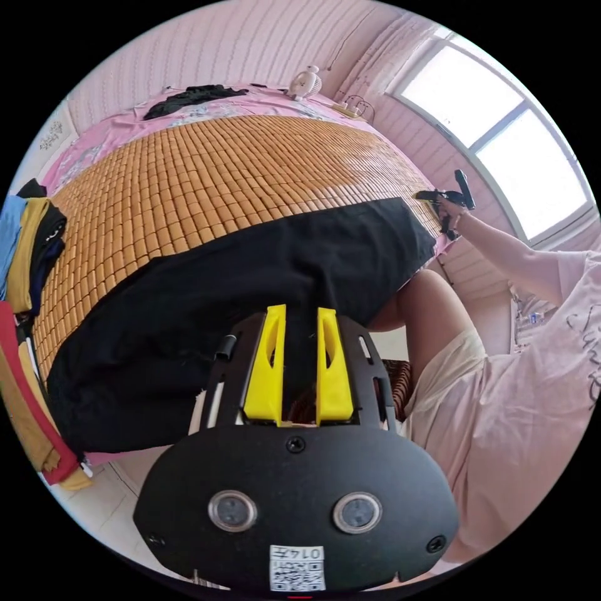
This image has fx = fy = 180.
Please determine how far apart the point at x=151, y=238 and the point at x=455, y=286 are. In millimeters, please.
2439
I'd like to know the distance between the point at x=230, y=310 and the point at x=156, y=250. In millimeters, please.
203
The point at x=406, y=387 is how far from the camera in millimeters?
379
Find the distance between the point at x=434, y=318 and the point at x=275, y=249. In millimeters, please.
441
I'd like the distance from the camera to the point at x=230, y=310. In millimeters, please.
281
Depth-wise, which is further back, the point at x=455, y=286 or the point at x=156, y=250?
point at x=455, y=286
How far is the point at x=151, y=238 from where the picture was taken in millimeters?
266
Give the depth of the point at x=434, y=318 relative to the camera. In millimeters, please.
400
